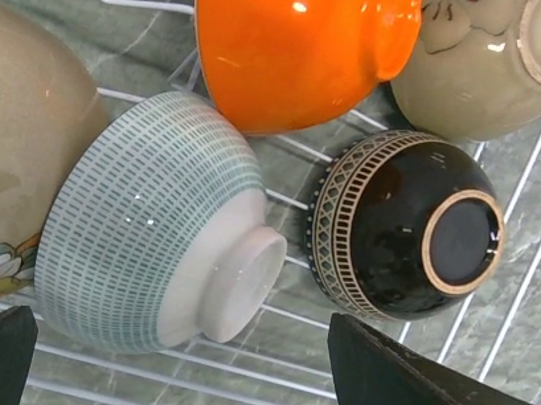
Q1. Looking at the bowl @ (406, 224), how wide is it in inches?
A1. 3.8

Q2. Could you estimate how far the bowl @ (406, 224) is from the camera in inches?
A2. 9.9

